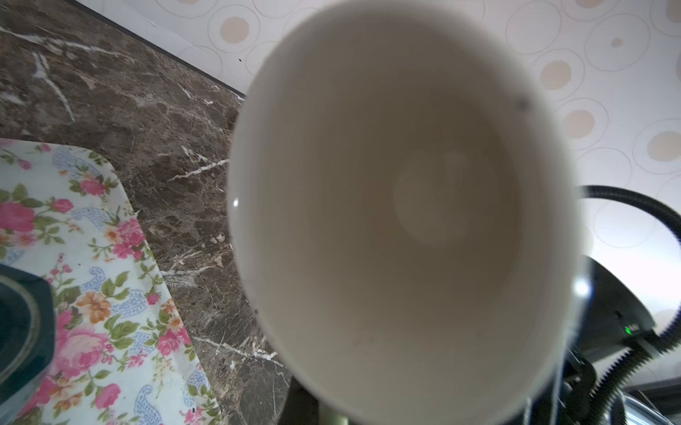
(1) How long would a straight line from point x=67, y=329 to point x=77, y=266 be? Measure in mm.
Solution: About 47 mm.
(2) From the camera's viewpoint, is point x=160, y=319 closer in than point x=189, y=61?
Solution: Yes.
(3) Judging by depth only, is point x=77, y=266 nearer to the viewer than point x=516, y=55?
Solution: Yes.
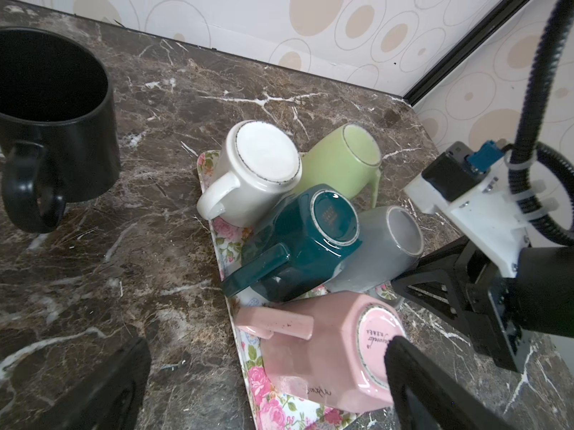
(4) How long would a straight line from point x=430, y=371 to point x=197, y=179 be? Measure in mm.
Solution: About 265 mm.
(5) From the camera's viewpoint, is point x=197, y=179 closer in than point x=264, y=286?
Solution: No.
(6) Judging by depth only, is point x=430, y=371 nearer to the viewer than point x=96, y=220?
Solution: Yes.
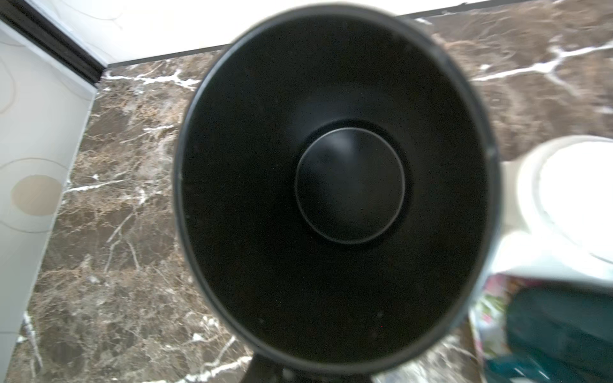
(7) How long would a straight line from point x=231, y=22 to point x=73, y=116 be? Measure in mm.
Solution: About 314 mm.
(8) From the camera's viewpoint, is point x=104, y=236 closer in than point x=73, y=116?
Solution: Yes.
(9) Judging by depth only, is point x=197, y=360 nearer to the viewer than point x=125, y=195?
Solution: Yes.
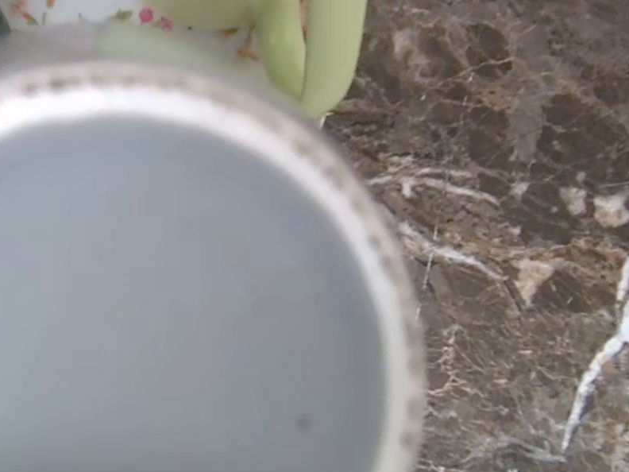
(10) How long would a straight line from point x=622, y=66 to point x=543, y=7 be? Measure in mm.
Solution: About 34 mm.
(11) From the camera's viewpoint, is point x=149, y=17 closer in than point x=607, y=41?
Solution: Yes.
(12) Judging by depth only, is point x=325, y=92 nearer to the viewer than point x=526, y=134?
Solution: Yes.
